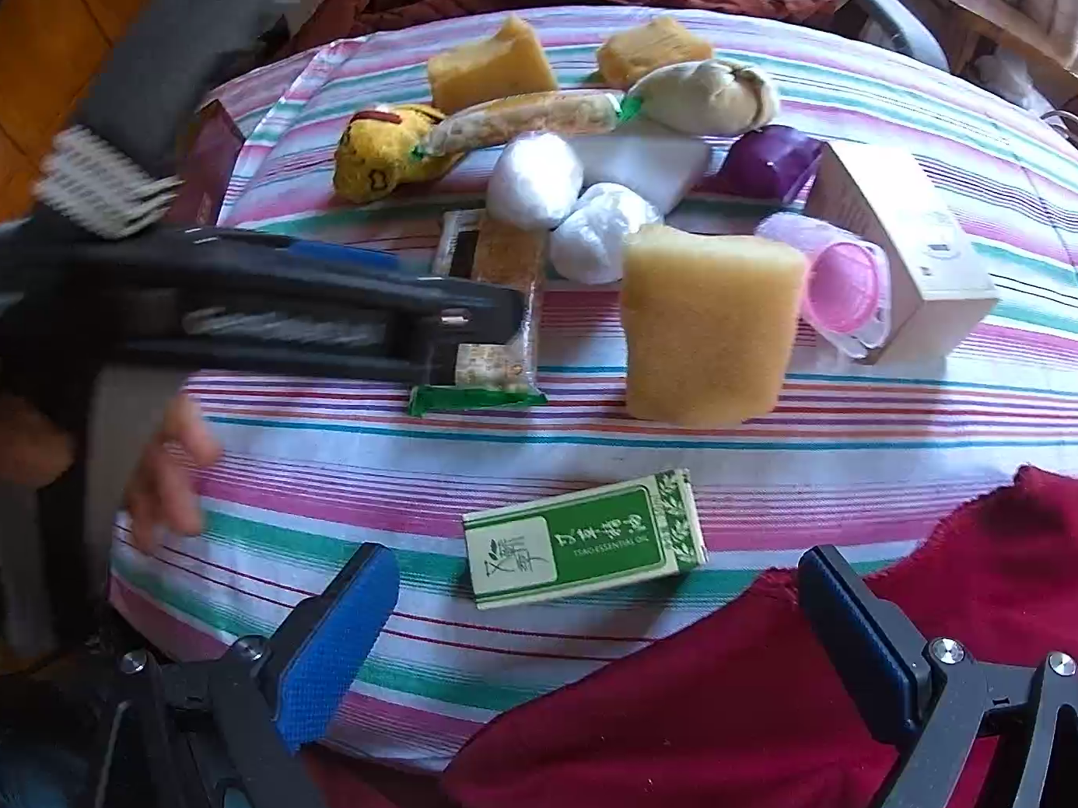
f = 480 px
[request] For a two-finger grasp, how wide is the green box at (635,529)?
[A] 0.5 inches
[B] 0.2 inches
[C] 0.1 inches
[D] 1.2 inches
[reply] D
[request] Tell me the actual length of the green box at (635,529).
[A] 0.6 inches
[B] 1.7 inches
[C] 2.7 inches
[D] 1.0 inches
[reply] C
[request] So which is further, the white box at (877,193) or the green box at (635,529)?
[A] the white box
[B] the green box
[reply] A
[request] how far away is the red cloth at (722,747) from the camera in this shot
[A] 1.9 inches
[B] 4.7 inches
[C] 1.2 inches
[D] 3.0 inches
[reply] B
